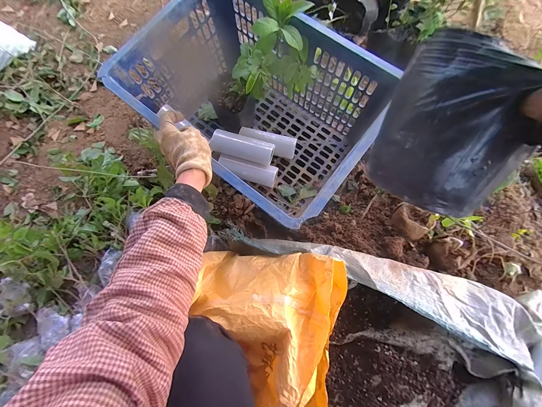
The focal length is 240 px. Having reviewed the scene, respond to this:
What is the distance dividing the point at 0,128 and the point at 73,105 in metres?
0.243

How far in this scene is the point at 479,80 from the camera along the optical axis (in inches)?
6.38

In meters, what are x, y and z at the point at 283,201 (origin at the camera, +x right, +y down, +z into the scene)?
(0.035, -0.005, 0.635)

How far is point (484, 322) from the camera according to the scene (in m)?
0.483

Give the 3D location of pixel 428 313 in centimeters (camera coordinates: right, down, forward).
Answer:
(31.4, 21.8, 46.8)

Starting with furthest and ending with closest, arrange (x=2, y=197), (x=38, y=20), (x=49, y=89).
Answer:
1. (x=38, y=20)
2. (x=49, y=89)
3. (x=2, y=197)

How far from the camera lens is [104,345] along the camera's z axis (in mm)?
212

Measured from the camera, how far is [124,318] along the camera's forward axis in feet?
0.801

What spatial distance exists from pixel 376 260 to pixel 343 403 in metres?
0.308

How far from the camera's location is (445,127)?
180 millimetres

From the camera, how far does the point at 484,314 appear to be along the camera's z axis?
0.489m

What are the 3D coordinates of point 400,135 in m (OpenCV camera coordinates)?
(0.114, -0.060, 0.206)

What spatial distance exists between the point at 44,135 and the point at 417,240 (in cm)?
121.1

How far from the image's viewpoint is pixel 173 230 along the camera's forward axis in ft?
1.015

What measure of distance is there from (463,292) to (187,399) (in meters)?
0.573

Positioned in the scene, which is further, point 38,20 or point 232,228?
point 38,20

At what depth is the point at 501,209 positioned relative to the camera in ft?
2.018

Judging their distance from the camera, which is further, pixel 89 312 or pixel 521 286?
pixel 521 286

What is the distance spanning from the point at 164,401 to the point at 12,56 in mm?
1230

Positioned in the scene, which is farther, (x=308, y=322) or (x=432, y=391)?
(x=432, y=391)

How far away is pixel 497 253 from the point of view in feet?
1.908

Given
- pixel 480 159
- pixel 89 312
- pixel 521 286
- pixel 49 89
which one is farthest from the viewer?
pixel 49 89

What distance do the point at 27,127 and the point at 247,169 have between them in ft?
2.758
